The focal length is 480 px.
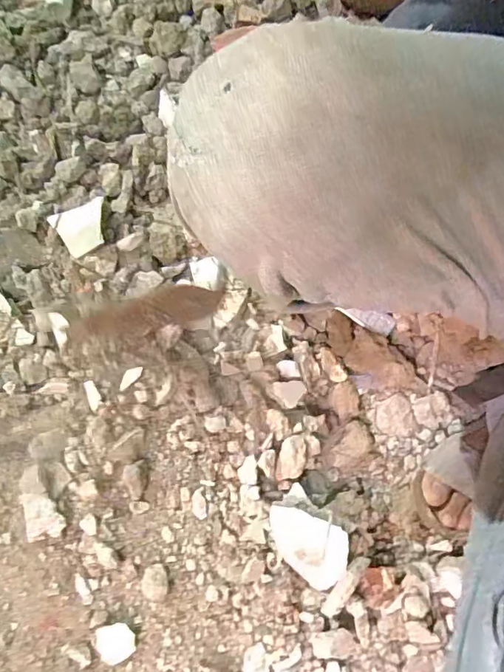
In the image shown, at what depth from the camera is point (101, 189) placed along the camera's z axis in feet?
1.925

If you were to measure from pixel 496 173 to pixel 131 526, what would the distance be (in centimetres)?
44.6

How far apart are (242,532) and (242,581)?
4.5cm

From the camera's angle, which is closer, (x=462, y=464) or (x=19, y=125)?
(x=462, y=464)

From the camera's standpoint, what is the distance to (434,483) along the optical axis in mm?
511

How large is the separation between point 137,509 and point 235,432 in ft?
0.416

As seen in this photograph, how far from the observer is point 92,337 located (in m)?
0.512

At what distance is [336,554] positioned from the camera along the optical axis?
474 mm

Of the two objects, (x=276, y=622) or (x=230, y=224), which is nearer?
(x=230, y=224)

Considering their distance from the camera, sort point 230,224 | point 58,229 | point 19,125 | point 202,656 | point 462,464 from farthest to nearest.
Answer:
point 19,125
point 58,229
point 462,464
point 202,656
point 230,224

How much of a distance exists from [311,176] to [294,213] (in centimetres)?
1.5

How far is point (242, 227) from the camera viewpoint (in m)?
0.192

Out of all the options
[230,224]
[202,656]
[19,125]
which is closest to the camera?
[230,224]

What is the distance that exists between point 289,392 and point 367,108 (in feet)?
1.276

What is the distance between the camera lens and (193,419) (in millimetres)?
520

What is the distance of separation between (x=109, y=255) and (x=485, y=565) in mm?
460

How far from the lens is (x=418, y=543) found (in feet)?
1.730

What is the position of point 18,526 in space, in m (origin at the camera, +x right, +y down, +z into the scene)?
(-0.236, 0.192, 0.488)

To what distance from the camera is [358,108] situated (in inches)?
6.94

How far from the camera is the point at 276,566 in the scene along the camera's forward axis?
18.97 inches

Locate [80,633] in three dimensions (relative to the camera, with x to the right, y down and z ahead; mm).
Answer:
(-168, 292, 475)

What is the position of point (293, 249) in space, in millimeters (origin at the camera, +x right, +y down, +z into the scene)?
(17, -35, 194)

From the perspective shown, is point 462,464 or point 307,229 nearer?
point 307,229
